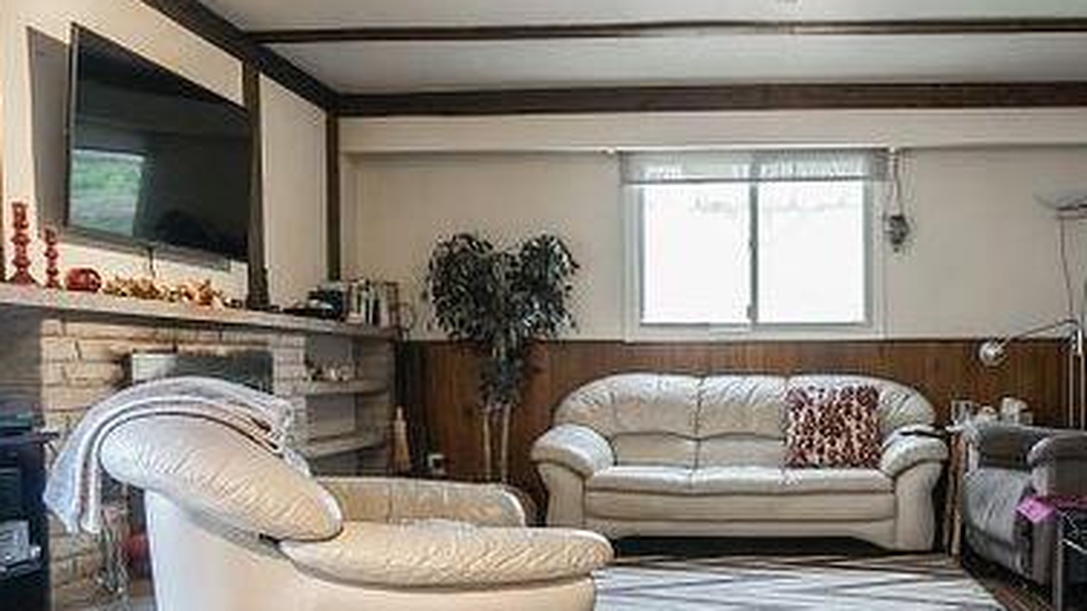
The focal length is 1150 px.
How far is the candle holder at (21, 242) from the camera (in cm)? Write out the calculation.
Edge pixels: (21, 201), (21, 284)
Actual size ~ 24.0 cm
Size in the image = 284 - 201 = 83 px
Depth = focal length * actual size / size in the image = 1150 * 24.0 / 83 = 332.5 cm
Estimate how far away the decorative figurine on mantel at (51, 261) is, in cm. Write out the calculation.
Edge pixels: (50, 227), (53, 288)
Actual size ~ 18.4 cm
Size in the image = sqrt((53 - 50)**2 + (288 - 227)**2) = 61 px
Depth = focal length * actual size / size in the image = 1150 * 18.4 / 61 = 346.9 cm
